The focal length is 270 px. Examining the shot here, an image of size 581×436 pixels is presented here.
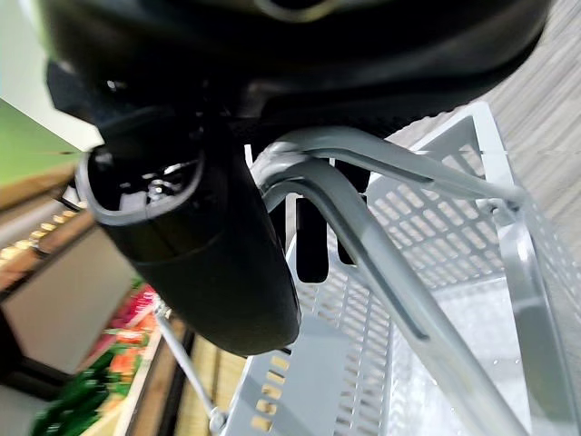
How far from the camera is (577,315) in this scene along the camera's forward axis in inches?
5.90

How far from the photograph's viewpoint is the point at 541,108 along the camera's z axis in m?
0.947

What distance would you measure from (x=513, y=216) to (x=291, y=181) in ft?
0.500

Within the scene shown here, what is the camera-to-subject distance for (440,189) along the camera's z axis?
11.8 centimetres

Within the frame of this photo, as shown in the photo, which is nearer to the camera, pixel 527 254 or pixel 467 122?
pixel 527 254

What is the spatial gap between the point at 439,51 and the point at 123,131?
58mm

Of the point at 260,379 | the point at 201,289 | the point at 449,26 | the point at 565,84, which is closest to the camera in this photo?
the point at 449,26

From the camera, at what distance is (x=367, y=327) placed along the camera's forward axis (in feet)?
1.116

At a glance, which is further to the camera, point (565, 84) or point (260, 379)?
point (565, 84)

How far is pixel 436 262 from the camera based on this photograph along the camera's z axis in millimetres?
330

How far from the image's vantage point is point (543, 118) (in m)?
0.916

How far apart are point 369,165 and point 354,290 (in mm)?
284

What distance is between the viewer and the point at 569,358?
124mm

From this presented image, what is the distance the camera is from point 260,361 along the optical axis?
10.02 inches

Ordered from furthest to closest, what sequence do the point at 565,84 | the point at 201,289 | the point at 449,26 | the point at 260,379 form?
the point at 565,84, the point at 260,379, the point at 201,289, the point at 449,26

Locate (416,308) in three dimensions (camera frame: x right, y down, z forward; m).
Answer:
(0.036, 0.023, 0.079)

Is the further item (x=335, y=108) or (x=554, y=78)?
(x=554, y=78)

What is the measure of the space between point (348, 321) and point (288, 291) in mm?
272

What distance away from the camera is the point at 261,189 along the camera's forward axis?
8.7cm

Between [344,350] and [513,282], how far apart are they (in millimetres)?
206

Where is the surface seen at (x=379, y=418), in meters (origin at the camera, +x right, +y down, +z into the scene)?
(0.107, 0.229, 0.329)

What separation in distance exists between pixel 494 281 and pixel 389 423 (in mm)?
207

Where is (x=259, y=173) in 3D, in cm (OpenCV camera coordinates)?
(-0.9, -1.7, 8.5)
